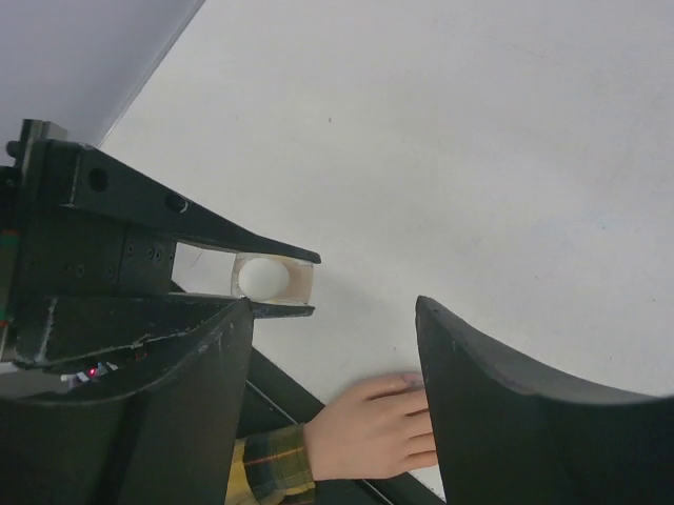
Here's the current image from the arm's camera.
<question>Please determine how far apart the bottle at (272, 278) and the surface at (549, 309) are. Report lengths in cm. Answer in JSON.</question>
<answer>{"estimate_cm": 31.2}</answer>
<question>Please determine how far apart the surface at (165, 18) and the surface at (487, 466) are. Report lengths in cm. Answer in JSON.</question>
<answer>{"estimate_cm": 77.9}</answer>
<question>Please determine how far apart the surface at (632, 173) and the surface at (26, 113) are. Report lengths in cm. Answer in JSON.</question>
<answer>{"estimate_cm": 74.9}</answer>
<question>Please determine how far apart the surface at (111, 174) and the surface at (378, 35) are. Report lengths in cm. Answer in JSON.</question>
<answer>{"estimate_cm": 46.4}</answer>
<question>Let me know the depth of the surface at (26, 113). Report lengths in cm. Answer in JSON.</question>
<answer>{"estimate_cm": 56.5}</answer>
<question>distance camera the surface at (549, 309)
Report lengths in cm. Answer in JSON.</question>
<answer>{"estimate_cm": 38.9}</answer>
